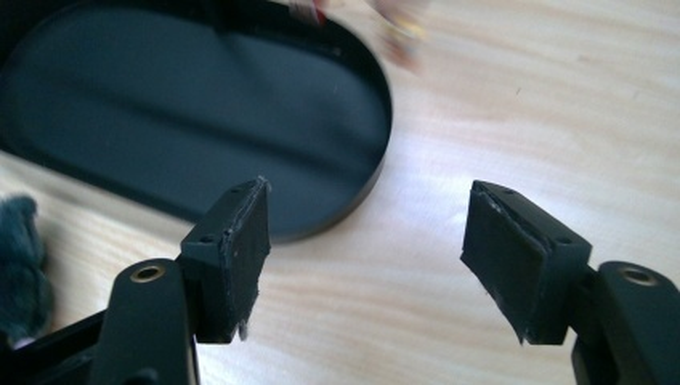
which one closer to camera, point [63, 233] or point [69, 74]?
point [63, 233]

Which is at less depth: point [323, 143] or point [493, 369]?
point [493, 369]

Tell me the distance from the camera to point [581, 138].
22.3 cm

